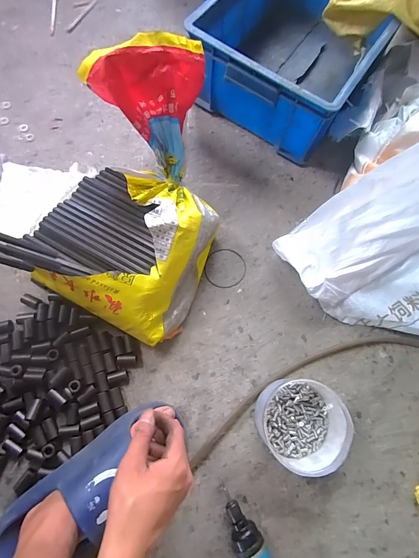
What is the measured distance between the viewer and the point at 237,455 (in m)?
0.465

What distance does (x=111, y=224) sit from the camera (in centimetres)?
48.4

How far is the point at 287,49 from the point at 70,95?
0.496 meters

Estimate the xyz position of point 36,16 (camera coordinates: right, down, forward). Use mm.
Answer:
(-397, -605, 701)

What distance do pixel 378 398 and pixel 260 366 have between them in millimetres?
197

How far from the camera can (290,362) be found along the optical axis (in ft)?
1.654

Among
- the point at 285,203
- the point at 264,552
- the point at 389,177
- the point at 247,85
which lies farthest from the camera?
the point at 285,203

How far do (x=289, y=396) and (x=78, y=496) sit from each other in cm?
31.0

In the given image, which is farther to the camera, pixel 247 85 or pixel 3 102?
pixel 3 102

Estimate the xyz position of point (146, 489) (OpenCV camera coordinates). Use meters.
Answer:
(-0.063, 0.211, 0.305)

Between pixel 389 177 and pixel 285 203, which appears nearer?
pixel 389 177

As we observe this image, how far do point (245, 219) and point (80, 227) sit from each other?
11.46 inches

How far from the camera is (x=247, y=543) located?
402mm

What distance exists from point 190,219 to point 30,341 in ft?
1.058

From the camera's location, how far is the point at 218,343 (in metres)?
0.511

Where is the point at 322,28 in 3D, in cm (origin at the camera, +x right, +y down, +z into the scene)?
(26.1, -57.9, 70.4)

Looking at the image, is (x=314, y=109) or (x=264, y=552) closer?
(x=264, y=552)

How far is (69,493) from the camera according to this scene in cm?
37.1

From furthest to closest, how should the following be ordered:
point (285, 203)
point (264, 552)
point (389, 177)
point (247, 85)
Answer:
point (285, 203), point (247, 85), point (389, 177), point (264, 552)

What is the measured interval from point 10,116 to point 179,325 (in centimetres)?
55.9

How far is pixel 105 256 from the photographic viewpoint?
468 mm

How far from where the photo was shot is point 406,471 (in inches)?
18.45

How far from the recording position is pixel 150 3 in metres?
0.740
